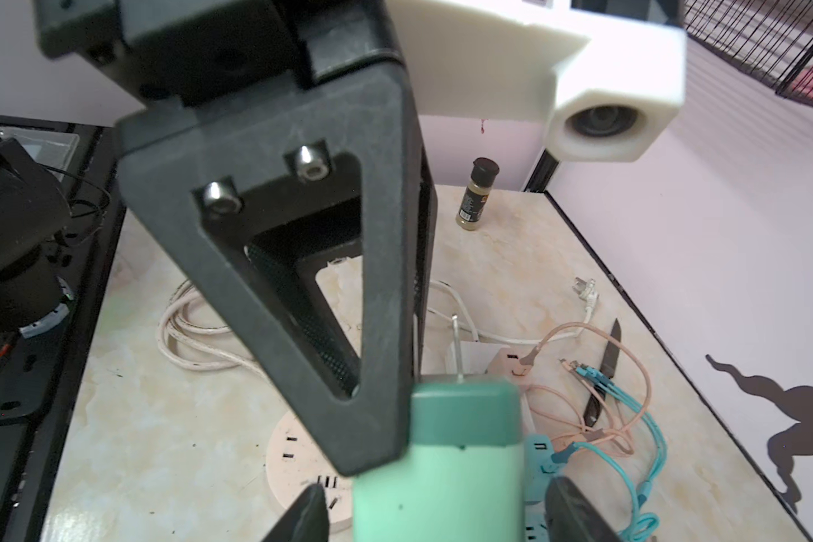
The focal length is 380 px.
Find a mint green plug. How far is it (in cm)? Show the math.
Position in the image: (438, 505)
Opposite edges: (352, 489), (523, 489)
Size in the image = 523 - 352 = 171 px
Real size ≈ 3.7 cm
Distance from the camera = focal length * real size / size in the image = 380 * 3.7 / 171 = 8.2 cm
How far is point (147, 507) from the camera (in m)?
0.278
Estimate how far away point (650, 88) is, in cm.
9.5
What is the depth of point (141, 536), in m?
0.267
